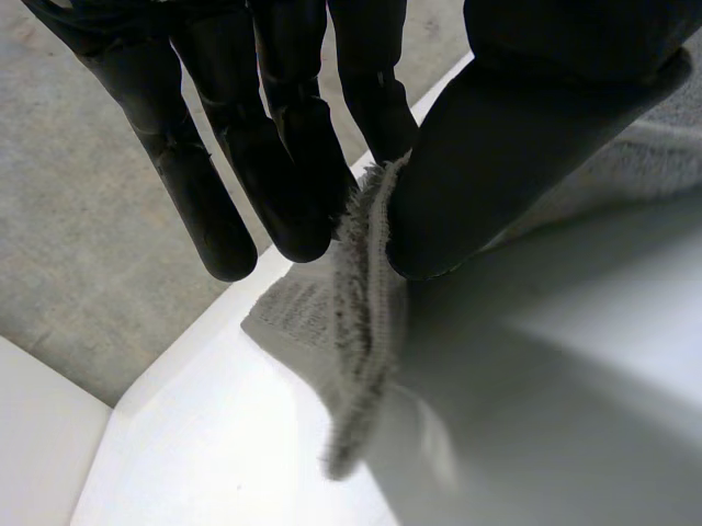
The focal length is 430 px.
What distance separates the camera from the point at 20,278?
58.5 centimetres

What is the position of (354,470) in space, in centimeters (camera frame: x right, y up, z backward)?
(0.1, -9.1, -19.0)

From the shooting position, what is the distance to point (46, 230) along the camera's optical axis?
1.912 ft

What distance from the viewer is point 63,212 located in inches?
23.00

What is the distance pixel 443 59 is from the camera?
2.338 feet

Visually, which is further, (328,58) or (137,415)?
(328,58)

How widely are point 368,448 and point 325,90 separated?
1.935 ft

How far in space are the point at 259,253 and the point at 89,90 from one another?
0.316 metres

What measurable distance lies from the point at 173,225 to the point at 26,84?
0.246 m

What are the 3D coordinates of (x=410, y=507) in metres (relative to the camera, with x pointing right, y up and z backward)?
(0.022, -0.090, -0.159)

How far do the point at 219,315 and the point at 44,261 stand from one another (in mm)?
255

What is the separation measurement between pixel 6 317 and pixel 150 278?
19.2 cm

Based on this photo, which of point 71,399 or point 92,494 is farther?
point 71,399

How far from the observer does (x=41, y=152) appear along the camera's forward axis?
56.4 centimetres

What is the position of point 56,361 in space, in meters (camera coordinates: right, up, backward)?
(-0.429, -0.137, -0.619)

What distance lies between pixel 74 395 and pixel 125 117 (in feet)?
1.290

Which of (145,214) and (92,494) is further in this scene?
(145,214)

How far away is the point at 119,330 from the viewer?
637 mm

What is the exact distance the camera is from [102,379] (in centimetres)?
64.4

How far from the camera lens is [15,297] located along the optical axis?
1.928ft

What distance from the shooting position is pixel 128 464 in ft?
1.390
